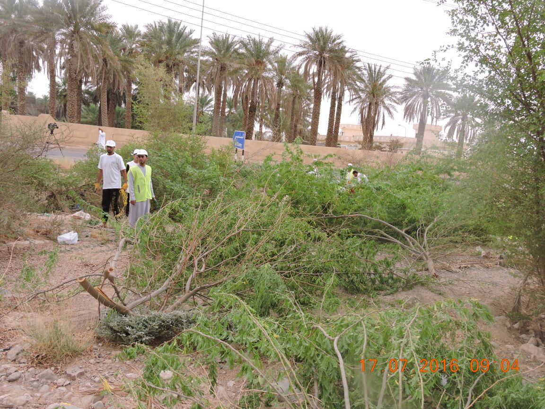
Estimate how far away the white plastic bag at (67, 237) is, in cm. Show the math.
Endpoints: (56, 239), (78, 237)
True size ≈ 33.5 cm
Size in the image = √((78 - 56)² + (239 - 237)²) = 22 px
Focal length ≈ 430 px
Distance = focal length × true size / size in the image = 430 × 33.5 / 22 = 654.8 cm
